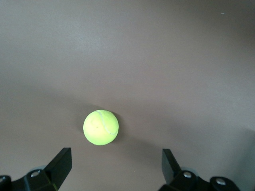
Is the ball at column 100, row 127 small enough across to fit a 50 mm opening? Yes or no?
no
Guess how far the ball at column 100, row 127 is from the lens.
256 mm
